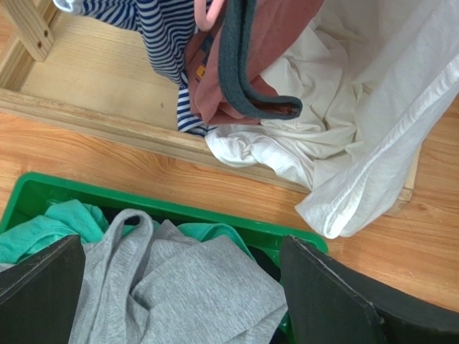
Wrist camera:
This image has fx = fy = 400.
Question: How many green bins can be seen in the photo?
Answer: There is one green bin.

Question: Distance from the jaw tips to the green bin at pixel (24, 194) along the approach axis?
Answer: 23.4 centimetres ahead.

Question: so is the green bin at pixel (24, 194) left of the tool tip or what
Answer: yes

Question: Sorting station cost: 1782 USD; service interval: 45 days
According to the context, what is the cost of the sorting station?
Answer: 1782 USD

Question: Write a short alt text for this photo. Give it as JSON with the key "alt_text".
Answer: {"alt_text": "Dark gripper fingers above a container of grey and teal fabric, with more fabric in a wooden box on a wood-grain surface"}

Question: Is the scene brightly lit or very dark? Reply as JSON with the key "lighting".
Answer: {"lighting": "brightly lit"}

